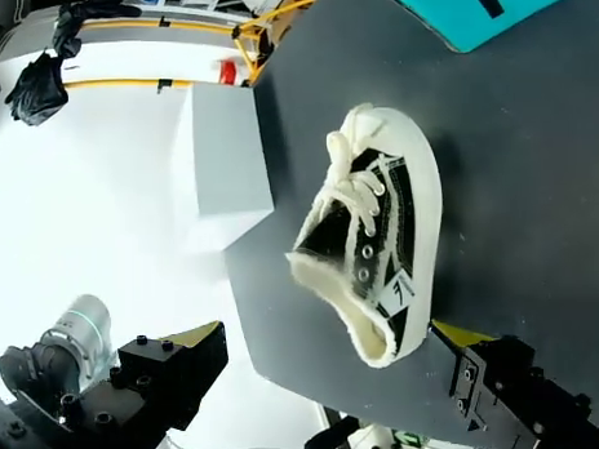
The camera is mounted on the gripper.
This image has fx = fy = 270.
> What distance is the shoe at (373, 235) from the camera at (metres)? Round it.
0.21 m
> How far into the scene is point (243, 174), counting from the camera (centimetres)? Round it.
49 cm
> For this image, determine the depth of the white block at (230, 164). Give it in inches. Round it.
19 in
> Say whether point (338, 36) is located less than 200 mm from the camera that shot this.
no
